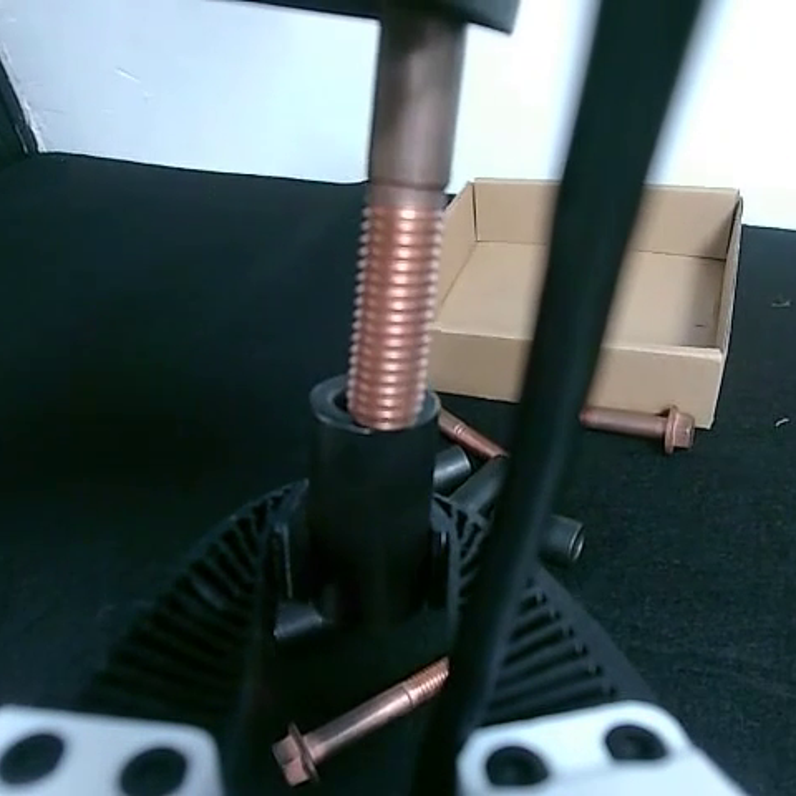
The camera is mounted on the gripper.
Give me the width of the copper threaded shank at [400, 236], please. Roughly is fine. Reply in plain English.
Answer:
Just about 1cm.
Can you tell how far the copper threaded shank at [400, 236] is from the camera? Roughly is fine. Reply in plain English.
Answer:
Roughly 9cm.
What's the overall length of the copper threaded shank at [400, 236]? Roughly is fine. Reply in plain English.
Answer:
It's 3cm long.
